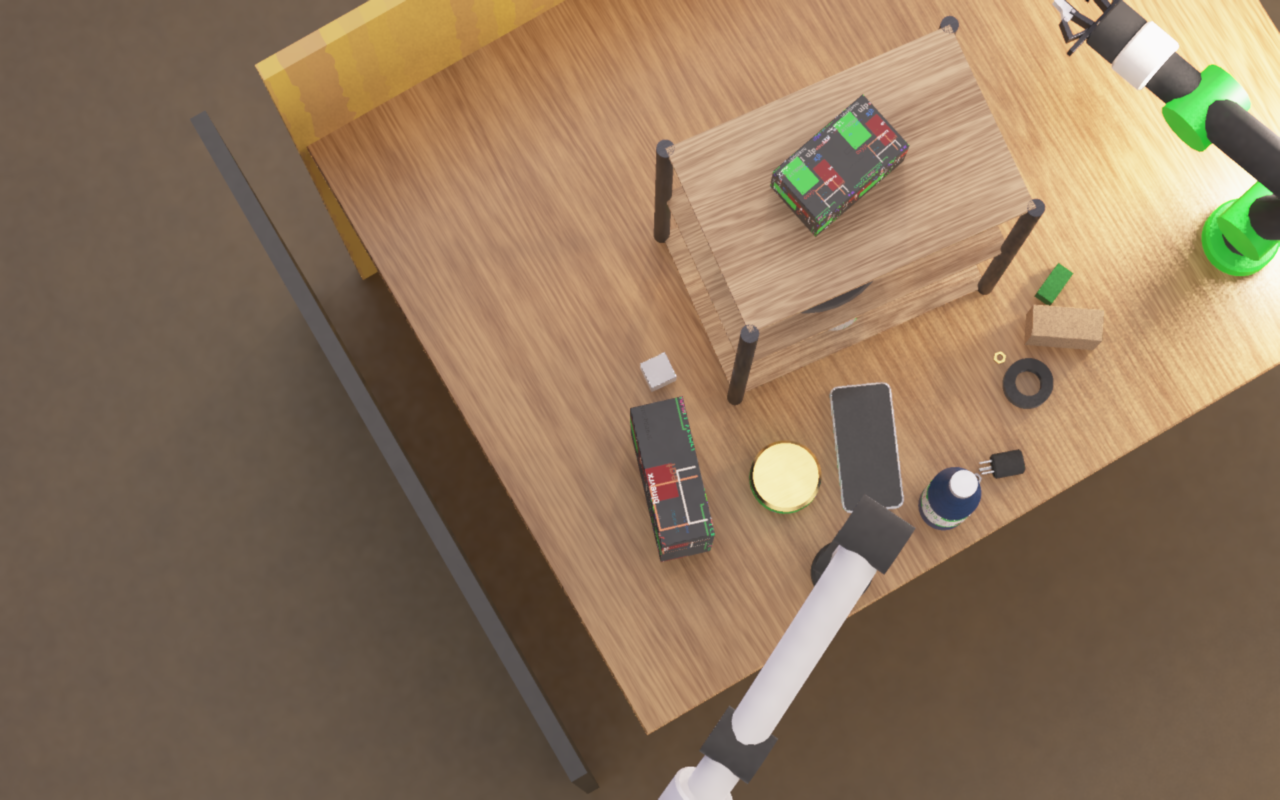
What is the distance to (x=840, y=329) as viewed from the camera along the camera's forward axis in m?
3.610

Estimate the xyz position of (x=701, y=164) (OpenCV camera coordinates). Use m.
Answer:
(0.065, -0.248, 3.175)

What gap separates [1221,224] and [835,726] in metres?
1.203

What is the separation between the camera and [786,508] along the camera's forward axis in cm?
356.1

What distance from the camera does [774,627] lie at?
11.731ft

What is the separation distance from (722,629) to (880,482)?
0.258 m

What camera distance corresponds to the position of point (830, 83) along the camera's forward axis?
3.187 meters

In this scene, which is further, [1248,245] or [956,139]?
[1248,245]

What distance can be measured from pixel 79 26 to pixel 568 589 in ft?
4.864

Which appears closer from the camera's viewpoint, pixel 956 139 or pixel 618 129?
pixel 956 139

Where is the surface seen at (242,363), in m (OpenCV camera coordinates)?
(-0.594, -0.055, 4.500)

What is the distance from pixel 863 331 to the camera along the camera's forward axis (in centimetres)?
361.7

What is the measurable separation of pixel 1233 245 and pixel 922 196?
54.6 centimetres

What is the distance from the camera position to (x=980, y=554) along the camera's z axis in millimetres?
4461

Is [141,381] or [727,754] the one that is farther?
[141,381]

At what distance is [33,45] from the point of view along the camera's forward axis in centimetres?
456.8

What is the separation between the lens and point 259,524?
4466 millimetres

